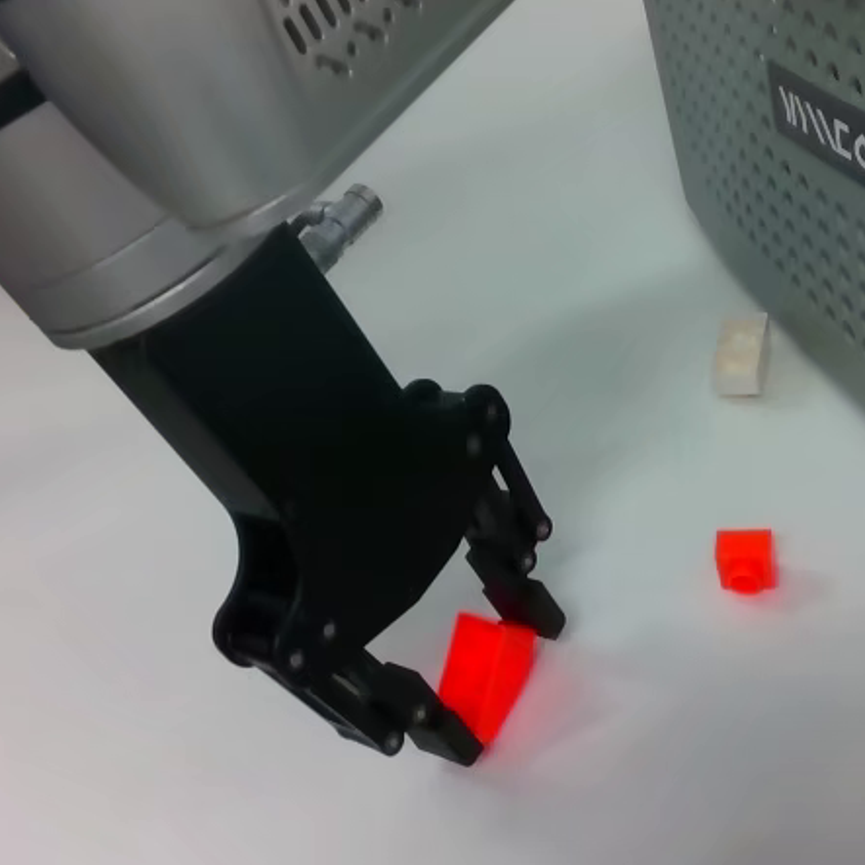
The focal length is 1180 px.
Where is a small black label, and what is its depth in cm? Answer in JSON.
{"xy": [838, 131], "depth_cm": 30.6}
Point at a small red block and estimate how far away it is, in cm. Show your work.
Location: (487, 666)
Edge pixels: (472, 730), (499, 624)
Apparent size = √((499 - 472)² + (730 - 624)²) = 109 px
Physical size ≈ 2.9 cm
Depth = focal length × physical size / apparent size = 1180 × 2.9 / 109 = 31.4 cm
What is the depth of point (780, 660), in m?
0.32
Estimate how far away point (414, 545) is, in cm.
26.0
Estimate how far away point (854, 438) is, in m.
0.37
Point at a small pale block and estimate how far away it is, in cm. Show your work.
Location: (739, 366)
Edge pixels: (715, 355), (766, 355)
Apparent size = 766 - 715 = 51 px
Physical size ≈ 1.7 cm
Depth = focal length × physical size / apparent size = 1180 × 1.7 / 51 = 39.3 cm
